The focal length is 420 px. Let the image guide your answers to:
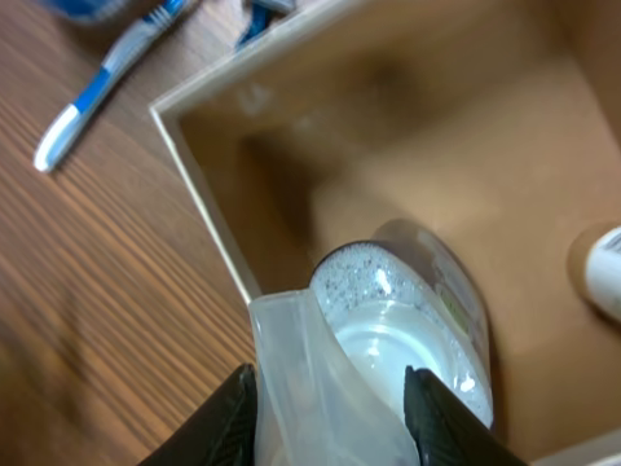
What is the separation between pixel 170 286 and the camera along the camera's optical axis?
27.8 cm

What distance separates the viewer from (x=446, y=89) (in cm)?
22.9

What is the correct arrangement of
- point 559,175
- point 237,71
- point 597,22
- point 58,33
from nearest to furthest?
point 237,71 → point 597,22 → point 559,175 → point 58,33

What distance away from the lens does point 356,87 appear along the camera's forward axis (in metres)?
0.239

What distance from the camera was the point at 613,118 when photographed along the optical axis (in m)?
0.206

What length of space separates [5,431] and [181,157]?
28.9 cm

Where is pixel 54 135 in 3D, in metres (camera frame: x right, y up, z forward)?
(-0.158, 0.061, 0.272)

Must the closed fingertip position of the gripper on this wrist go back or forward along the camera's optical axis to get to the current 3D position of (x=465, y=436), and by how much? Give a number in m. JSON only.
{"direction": "back", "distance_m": 0.034}

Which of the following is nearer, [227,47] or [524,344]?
[524,344]

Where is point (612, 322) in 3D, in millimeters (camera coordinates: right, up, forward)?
(169, -50, 221)

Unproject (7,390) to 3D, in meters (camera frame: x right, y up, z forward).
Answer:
(-0.215, -0.112, 0.314)

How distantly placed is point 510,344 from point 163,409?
0.226m

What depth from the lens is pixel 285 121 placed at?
0.248 metres

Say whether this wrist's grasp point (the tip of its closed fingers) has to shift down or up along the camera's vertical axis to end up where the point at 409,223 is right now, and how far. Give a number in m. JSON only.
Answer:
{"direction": "up", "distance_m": 0.040}

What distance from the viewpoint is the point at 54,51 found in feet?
0.916

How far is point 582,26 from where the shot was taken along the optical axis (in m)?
0.197

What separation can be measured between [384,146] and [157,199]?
0.147m

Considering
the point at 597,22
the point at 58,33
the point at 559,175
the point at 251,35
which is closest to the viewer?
the point at 597,22

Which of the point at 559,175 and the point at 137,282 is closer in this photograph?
the point at 559,175

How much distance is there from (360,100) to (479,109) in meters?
0.067

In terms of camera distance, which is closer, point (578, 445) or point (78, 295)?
point (578, 445)

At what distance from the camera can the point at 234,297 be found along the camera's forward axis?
0.269m

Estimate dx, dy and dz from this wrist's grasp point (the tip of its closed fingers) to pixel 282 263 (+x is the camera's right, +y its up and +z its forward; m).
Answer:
(-0.021, 0.019, 0.121)

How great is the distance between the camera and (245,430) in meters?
0.077

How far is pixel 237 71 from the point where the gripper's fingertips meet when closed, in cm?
12.0

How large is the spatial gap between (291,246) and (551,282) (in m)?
0.150

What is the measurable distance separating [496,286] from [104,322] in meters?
0.252
